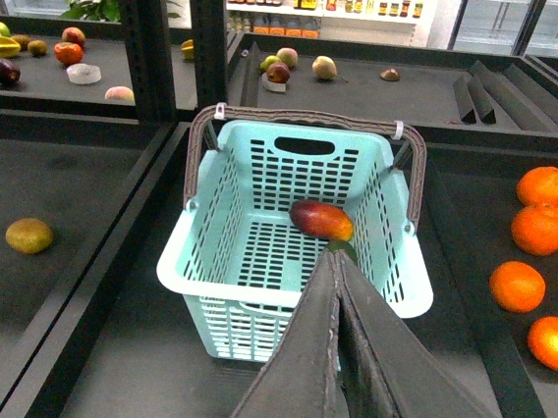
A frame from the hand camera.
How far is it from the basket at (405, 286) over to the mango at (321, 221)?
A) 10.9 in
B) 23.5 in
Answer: A
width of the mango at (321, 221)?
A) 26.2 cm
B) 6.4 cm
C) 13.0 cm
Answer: B
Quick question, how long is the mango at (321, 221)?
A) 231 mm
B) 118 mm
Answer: B
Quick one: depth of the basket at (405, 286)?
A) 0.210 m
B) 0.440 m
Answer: B
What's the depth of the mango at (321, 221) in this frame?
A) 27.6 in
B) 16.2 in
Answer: A
